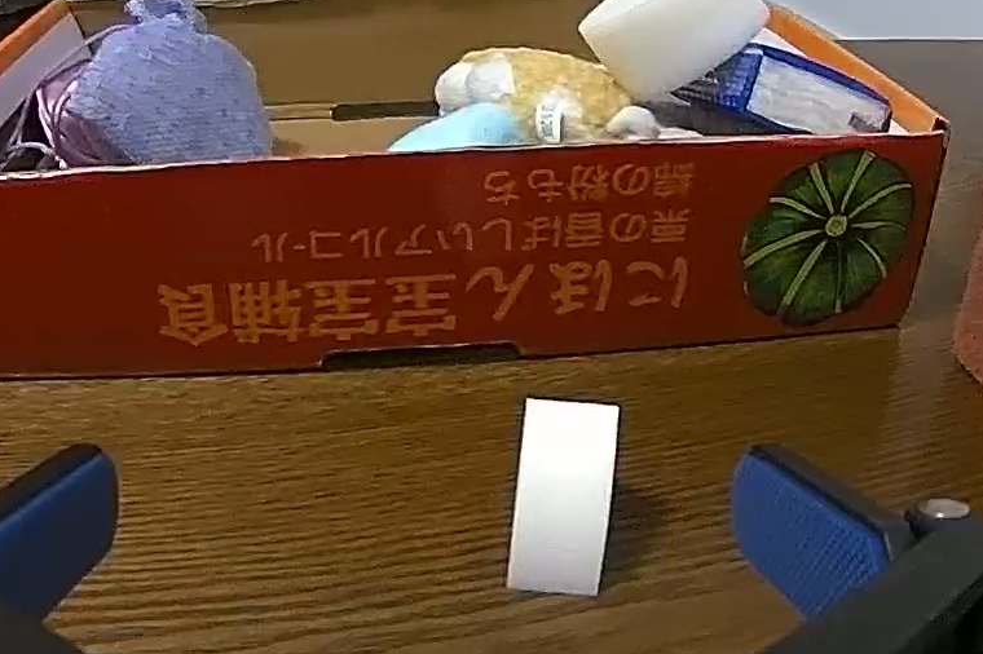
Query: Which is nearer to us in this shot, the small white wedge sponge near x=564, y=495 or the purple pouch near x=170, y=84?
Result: The small white wedge sponge is nearer.
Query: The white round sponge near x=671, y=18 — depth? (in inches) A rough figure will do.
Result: 12in.
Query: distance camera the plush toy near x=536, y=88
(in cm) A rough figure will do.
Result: About 31cm from the camera.
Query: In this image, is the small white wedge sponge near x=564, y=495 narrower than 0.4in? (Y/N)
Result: N
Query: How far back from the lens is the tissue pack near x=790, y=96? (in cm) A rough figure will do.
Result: It's roughly 29cm from the lens.
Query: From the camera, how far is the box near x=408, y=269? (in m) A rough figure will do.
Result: About 0.27m from the camera.
